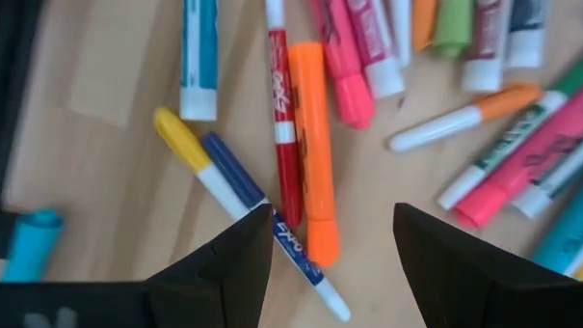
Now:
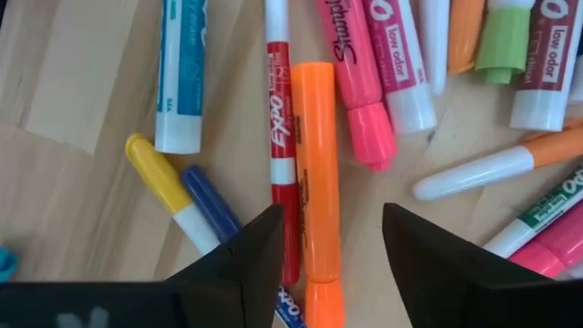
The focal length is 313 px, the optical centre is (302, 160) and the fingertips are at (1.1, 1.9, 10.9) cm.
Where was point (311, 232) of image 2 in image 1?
[310, 180]
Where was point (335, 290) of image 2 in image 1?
[332, 228]
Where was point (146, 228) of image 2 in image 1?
[175, 185]
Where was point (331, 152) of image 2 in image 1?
[323, 116]
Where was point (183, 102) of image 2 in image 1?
[203, 78]
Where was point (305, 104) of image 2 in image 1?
[301, 78]
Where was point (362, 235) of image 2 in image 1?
[352, 183]
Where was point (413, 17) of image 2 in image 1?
[383, 7]
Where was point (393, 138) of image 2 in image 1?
[372, 102]
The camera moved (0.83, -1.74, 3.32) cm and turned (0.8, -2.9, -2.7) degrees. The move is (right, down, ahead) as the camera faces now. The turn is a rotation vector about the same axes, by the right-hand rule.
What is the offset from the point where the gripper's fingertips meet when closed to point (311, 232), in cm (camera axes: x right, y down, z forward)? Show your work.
Match in image 1: (310, 180)
Lens distortion: small
Corrected for the turn = (310, 180) rotated by (-0.8, 2.9, 2.7) degrees = (325, 185)
Disparity in y = 185 − 232 = -47 px
Pixels from centre = 185 − 160 = 25 px
Depth = (focal length × move down − pixels from centre × move ahead) / disparity = (313 × (-1.74) − 25 × 3.32) / (-47) = (-544.62 − 83) / (-47) = -627.62 / (-47) = 13.4 cm
Right of the camera = (x − centre x) × depth / focal length = (311 − 302) × 13.4 / 313 = 0.4 cm
Down from the camera = (y − centre y) × depth / focal length = (232 − 160) × 13.4 / 313 = 3.1 cm
From the fingertips = (right, down, depth) − fingertips = (0.4, 3.1, 13.4) − (1.1, 1.9, 10.9) = (-0.7, 1.2, 2.5) cm
Between the fingers? no
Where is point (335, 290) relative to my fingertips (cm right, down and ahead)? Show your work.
Match in image 1: (332, 228)
Lens distortion: small
Corrected for the turn = (332, 228) rotated by (-0.8, 2.9, 2.7) degrees = (345, 235)
Disparity in y = 235 − 290 = -55 px
Pixels from centre = 235 − 160 = 75 px
Depth = (focal length × move down − pixels from centre × move ahead) / disparity = (313 × (-1.74) − 75 × 3.32) / (-55) = (-544.62 − 249) / (-55) = -793.62 / (-55) = 14.4 cm
Right of the camera = (x − centre x) × depth / focal length = (335 − 302) × 14.4 / 313 = 1.5 cm
Down from the camera = (y − centre y) × depth / focal length = (290 − 160) × 14.4 / 313 = 6.0 cm
From the fingertips = (right, down, depth) − fingertips = (1.5, 6.0, 14.4) − (1.1, 1.9, 10.9) = (0.4, 4.1, 3.5) cm
Between the fingers? no
